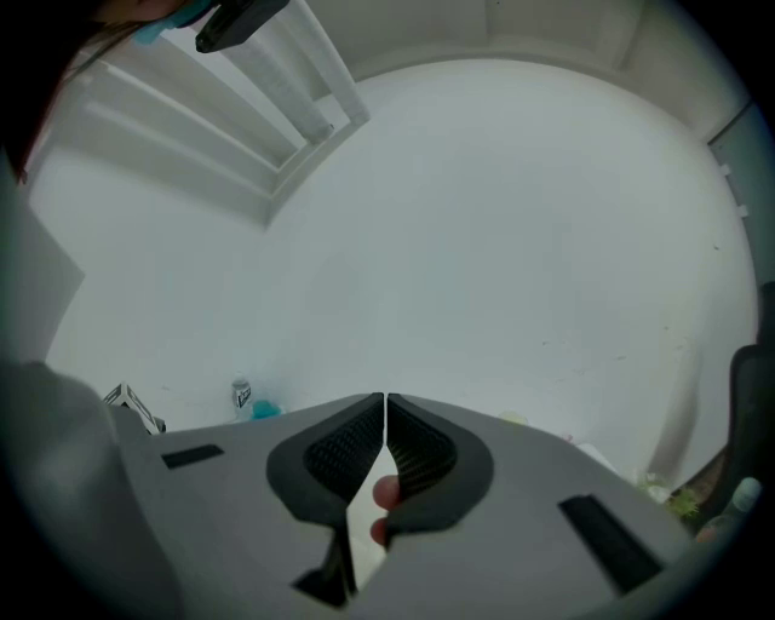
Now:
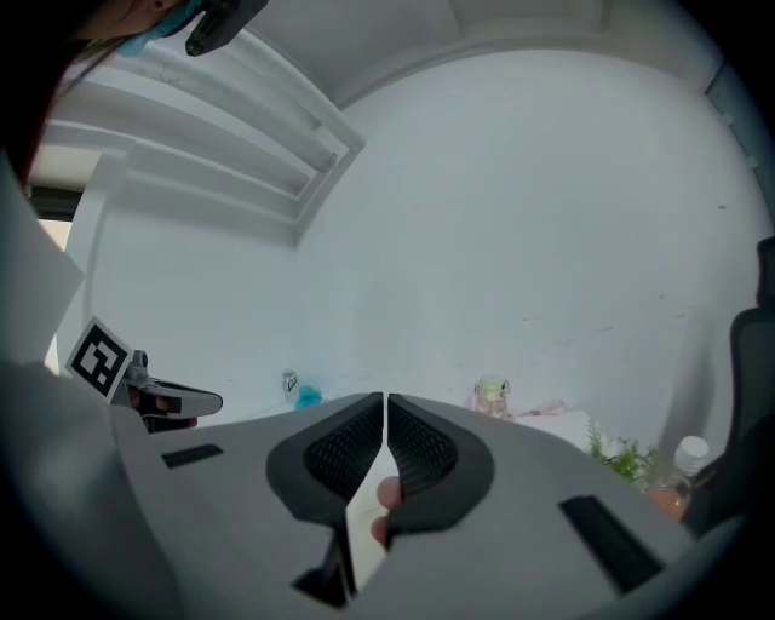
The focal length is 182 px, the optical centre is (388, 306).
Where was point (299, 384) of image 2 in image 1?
[253, 398]
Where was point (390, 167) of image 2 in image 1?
[397, 145]
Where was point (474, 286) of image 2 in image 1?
[491, 297]
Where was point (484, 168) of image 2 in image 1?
[510, 164]
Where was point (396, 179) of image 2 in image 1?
[403, 159]
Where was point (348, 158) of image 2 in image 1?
[346, 131]
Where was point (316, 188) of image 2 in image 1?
[302, 160]
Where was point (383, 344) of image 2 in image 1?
[364, 360]
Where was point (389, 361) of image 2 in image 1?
[371, 382]
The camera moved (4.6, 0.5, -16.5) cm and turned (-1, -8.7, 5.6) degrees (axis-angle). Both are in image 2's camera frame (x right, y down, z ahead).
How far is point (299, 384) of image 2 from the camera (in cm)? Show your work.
Match in image 1: (253, 398)
Lens distortion: too large to triangulate
Estimated depth ≈ 82.5 cm
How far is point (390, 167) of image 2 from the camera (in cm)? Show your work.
Match in image 1: (397, 145)
Lens distortion: too large to triangulate
Estimated depth ≈ 68.7 cm
